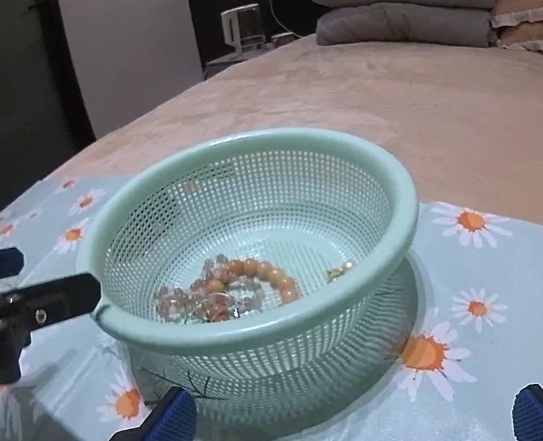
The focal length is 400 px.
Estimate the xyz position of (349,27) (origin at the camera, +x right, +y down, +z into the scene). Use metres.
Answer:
(0.233, -0.667, 1.220)

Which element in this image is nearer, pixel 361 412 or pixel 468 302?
pixel 361 412

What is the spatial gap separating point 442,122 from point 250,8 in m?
1.456

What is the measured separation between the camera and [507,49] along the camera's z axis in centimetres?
99.9

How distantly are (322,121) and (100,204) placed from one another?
1.054 ft

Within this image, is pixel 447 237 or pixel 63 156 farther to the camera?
pixel 63 156

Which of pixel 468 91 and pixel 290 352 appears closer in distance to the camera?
pixel 290 352

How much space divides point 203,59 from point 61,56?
0.916 m

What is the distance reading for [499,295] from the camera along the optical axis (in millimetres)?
225

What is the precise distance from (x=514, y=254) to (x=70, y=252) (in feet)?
1.434

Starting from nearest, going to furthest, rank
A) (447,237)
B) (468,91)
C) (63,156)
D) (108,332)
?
(108,332)
(447,237)
(468,91)
(63,156)

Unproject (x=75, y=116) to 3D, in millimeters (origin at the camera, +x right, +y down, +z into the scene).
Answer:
(-952, -517, 1690)

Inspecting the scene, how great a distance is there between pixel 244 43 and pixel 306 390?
5.816 feet

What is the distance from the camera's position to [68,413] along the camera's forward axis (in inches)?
8.70

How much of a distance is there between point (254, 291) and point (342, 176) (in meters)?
0.106

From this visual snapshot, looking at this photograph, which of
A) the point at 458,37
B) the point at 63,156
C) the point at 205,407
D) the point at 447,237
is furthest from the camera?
the point at 63,156

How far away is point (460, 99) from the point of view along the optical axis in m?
0.560

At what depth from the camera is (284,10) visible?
5.776 ft

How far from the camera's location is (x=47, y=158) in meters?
1.610

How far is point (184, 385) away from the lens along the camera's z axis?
0.226 metres

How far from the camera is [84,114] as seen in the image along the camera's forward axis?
1.720 m

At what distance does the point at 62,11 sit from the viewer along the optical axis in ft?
4.818

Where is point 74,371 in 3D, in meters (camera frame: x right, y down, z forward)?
(-0.153, 0.103, 0.253)
